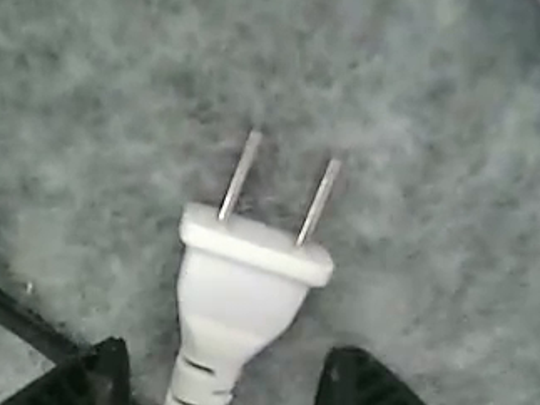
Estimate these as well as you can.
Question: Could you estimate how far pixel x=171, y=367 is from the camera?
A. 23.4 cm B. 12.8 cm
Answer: B

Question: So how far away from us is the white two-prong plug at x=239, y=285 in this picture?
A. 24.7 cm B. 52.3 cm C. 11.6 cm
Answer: C

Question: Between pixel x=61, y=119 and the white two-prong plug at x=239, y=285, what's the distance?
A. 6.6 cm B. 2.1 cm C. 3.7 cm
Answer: C

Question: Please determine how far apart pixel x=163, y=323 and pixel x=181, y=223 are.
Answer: 1.9 cm

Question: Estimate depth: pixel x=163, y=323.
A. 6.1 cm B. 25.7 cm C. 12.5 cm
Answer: C

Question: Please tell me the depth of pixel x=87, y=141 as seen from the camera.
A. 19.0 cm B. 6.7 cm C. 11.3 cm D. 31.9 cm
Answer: C

